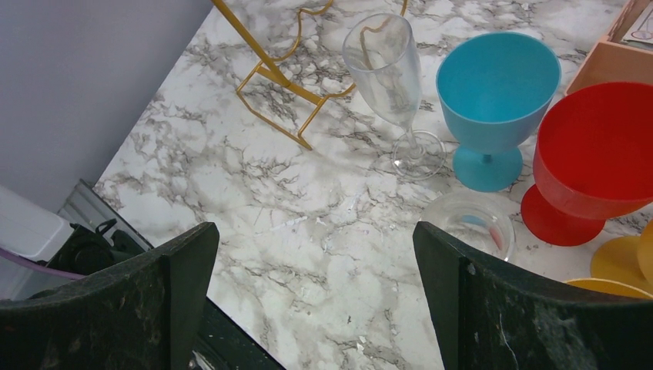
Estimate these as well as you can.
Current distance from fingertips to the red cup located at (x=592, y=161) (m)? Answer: 0.252
